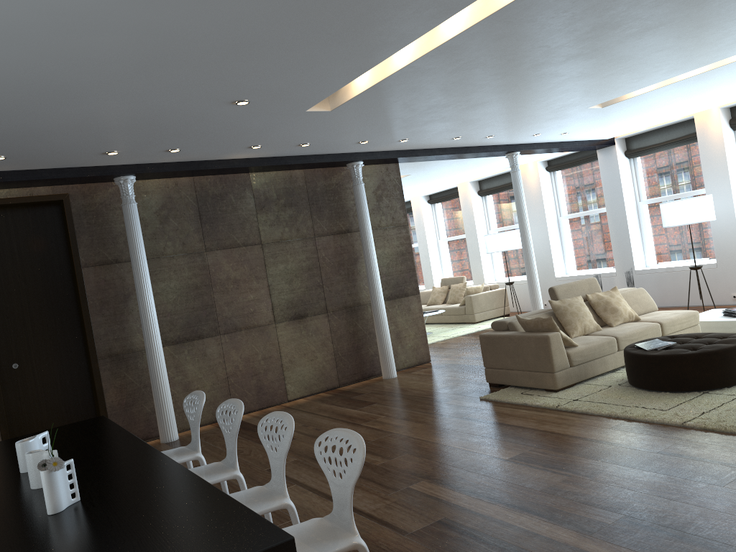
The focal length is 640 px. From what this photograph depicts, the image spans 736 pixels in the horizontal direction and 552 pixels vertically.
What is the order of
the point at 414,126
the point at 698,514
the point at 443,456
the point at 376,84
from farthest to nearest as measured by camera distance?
the point at 414,126 → the point at 376,84 → the point at 443,456 → the point at 698,514

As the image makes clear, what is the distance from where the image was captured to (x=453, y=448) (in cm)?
504

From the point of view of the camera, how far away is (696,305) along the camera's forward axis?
10341 mm

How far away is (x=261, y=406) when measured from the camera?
25.5 ft

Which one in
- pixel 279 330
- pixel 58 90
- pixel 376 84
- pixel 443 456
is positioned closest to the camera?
pixel 58 90

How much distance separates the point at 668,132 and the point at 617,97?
3739 mm

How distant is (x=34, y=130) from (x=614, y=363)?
228 inches

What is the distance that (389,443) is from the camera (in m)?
5.45

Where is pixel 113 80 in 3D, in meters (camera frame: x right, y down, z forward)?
(-1.66, -1.27, 4.16)

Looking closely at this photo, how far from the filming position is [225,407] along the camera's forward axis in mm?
4084

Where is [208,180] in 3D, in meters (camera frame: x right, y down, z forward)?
(-1.91, -1.14, 7.62)

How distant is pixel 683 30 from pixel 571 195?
751 cm

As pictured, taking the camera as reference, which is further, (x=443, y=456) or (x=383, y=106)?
(x=383, y=106)

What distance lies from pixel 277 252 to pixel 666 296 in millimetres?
6760

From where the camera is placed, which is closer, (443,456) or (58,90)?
(58,90)

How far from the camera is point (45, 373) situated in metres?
6.77

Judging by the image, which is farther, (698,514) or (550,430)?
(550,430)

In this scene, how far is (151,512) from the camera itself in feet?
8.14

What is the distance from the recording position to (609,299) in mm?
7406

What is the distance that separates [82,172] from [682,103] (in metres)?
7.56

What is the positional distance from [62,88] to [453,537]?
12.0ft

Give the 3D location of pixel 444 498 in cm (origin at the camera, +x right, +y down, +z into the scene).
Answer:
(49, 141, 405)

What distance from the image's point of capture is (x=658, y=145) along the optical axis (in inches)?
419
